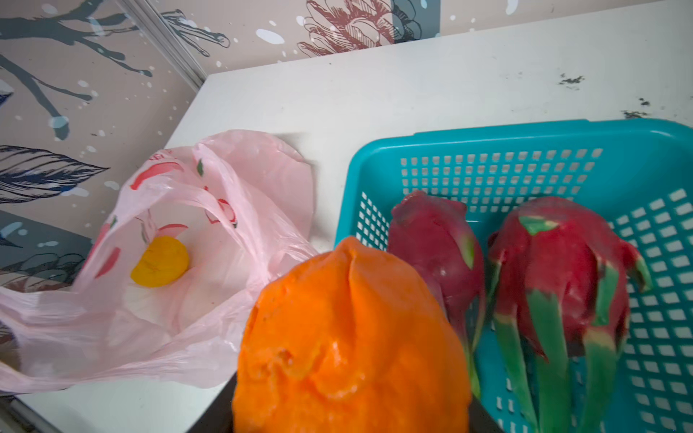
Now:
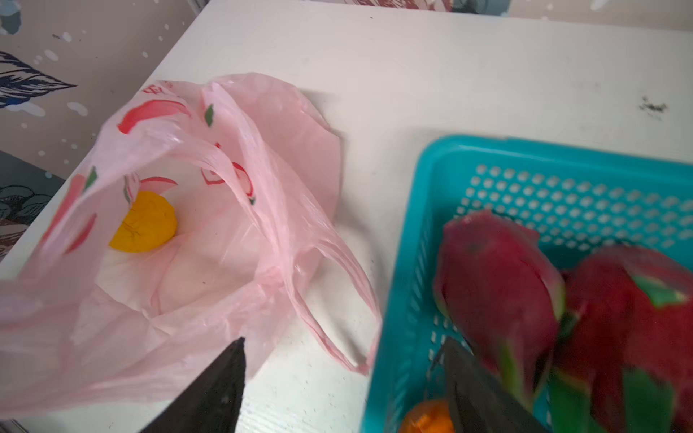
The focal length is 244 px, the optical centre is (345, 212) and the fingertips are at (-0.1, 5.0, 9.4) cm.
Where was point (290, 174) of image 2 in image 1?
[264, 200]
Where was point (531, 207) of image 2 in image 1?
[456, 184]
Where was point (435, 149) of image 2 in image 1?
[361, 155]
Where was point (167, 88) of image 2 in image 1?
[167, 154]
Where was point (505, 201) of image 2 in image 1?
[434, 183]
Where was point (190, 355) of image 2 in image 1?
[191, 345]
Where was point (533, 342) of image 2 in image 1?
[452, 290]
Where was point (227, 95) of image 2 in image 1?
[209, 150]
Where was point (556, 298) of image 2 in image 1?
[464, 249]
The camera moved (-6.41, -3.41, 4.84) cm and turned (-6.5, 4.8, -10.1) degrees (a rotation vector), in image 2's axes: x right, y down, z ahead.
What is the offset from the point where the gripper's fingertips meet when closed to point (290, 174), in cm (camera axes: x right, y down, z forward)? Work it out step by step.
Match in image 1: (264, 200)
Lens distortion: small
With the camera's turn undone = (264, 200) rotated by (6.5, -4.8, 10.1) degrees = (245, 155)
Disparity in x = 245 - 290 = -45 px
Pixels from centre = 245 - 345 = -100 px
Depth = (focal length * move right - pixels from centre * move ahead) / disparity = (244 * (-6.41) - (-100) * 4.84) / (-45) = (-1564.04 - (-484)) / (-45) = -1080.04 / (-45) = 24.0 cm
Right of the camera ≈ -5.4 cm
Down from the camera ≈ -3.5 cm
From the fingertips = (right, down, depth) - fingertips = (-5.4, -3.5, 24.0) - (-0.1, 5.0, 9.4) = (-5.3, -8.5, 14.6) cm
Between the fingers? no
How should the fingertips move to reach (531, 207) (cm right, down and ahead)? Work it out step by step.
Match in image 1: (456, 184)
Lens distortion: small
With the camera's turn undone = (456, 184) rotated by (6.5, -4.8, 10.1) degrees = (439, 175)
Disparity in x = 439 - 531 = -92 px
Pixels from centre = 439 - 345 = 94 px
Depth = (focal length * move right - pixels from centre * move ahead) / disparity = (244 * (-6.41) - 94 * 4.84) / (-92) = (-1564.04 - 454.96) / (-92) = -2019 / (-92) = 21.9 cm
Right of the camera = (x - centre x) * depth / focal length = (531 - 345) * 21.9 / 244 = 16.7 cm
Down from the camera = (y - centre y) * depth / focal length = (207 - 212) * 21.9 / 244 = -0.4 cm
From the fingertips = (right, down, depth) - fingertips = (16.7, -0.4, 21.9) - (-0.1, 5.0, 9.4) = (16.8, -5.4, 12.5) cm
Between the fingers? no
